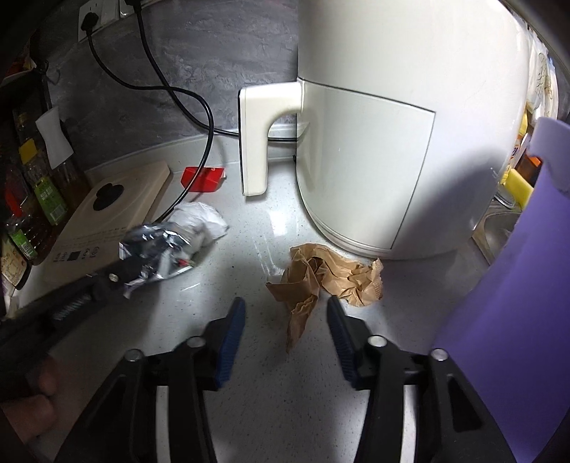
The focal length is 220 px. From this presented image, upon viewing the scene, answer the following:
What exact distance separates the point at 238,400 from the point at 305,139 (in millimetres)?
209

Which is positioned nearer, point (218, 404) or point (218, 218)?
point (218, 404)

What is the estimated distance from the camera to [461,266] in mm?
176

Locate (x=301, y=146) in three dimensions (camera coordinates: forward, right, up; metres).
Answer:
(0.194, 0.016, 0.093)

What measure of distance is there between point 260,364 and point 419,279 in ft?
0.501

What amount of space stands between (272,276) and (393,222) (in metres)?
0.105

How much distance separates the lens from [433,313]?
0.147 m

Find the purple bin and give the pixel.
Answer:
(517, 285)

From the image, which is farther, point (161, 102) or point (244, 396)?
point (161, 102)

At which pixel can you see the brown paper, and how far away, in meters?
(321, 276), 0.157 meters

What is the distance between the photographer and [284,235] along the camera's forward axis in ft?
0.695

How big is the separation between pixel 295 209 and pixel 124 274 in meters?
0.179

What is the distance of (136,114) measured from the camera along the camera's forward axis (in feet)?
0.780

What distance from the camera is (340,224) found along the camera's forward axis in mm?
170

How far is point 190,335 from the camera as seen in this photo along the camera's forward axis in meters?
0.145

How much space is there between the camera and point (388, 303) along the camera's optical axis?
0.518ft

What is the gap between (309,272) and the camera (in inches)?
5.52

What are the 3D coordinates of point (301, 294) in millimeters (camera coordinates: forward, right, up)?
(141, 11, -33)

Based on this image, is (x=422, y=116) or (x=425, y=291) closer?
(x=422, y=116)
